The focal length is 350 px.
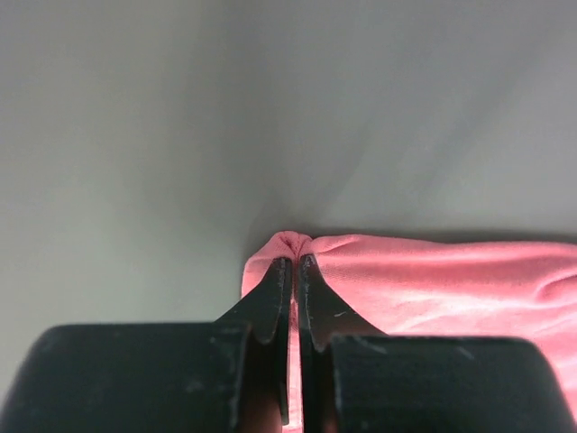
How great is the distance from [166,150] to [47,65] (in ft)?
0.14

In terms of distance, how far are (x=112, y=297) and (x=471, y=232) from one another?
0.16 meters

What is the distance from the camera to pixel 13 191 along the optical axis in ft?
0.44

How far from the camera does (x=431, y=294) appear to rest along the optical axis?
15.4 cm

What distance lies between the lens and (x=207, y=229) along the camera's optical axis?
0.14 meters

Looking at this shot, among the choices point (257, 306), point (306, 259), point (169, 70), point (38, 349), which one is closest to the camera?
point (38, 349)

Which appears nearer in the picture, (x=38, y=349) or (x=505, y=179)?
(x=38, y=349)

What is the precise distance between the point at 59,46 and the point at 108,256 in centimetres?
8.2

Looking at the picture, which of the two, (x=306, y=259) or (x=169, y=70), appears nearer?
(x=169, y=70)

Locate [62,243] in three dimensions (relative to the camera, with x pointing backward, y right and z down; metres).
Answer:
(-0.147, -0.097, 0.011)

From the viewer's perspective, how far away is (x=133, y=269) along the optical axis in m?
0.15

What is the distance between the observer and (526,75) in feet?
0.37

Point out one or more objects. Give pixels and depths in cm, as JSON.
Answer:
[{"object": "pink cloth", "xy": [433, 280], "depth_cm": 15.1}]

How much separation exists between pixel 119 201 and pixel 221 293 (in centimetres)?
5.9

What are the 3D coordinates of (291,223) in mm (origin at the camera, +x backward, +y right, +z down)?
(-142, -1, 2)

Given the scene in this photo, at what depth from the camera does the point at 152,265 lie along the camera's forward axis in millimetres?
154

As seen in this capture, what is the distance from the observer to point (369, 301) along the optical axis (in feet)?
0.52

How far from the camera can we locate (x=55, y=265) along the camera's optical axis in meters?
0.15
